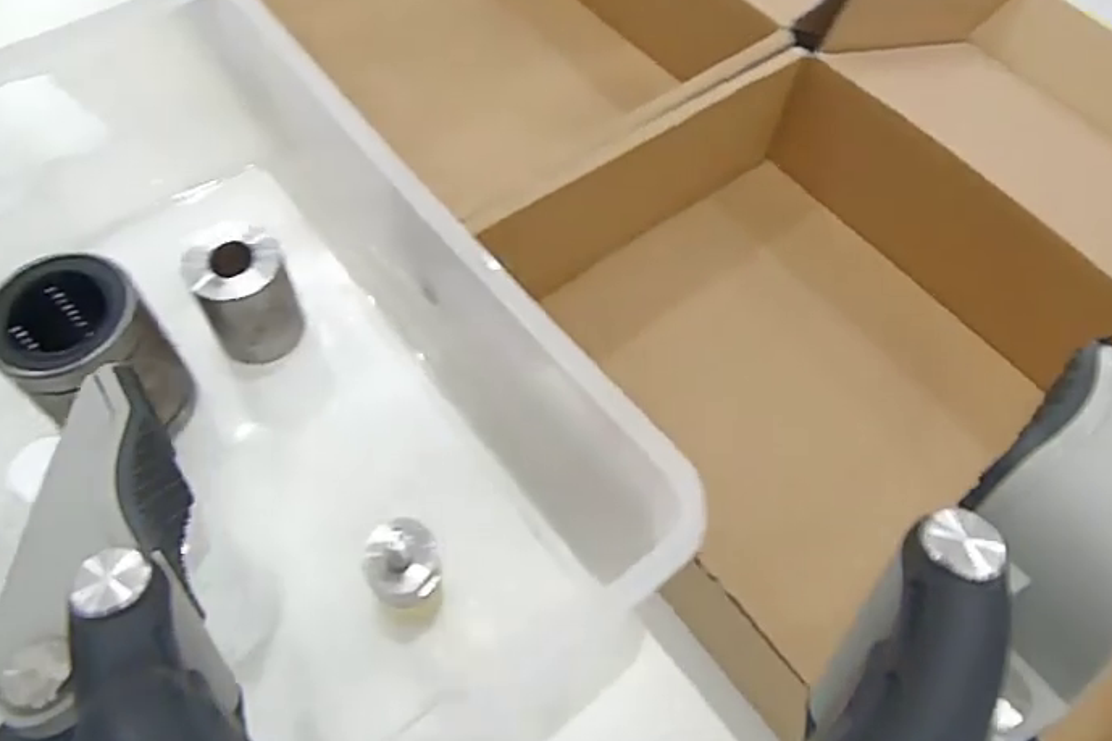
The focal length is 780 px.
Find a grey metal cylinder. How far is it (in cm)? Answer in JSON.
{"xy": [244, 294], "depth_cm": 29.6}
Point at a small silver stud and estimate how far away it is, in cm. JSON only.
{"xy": [402, 560], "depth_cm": 24.9}
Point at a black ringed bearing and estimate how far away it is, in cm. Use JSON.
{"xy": [47, 318], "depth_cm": 27.7}
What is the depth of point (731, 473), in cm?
32.2
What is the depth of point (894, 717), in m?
0.069
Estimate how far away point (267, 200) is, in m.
0.380
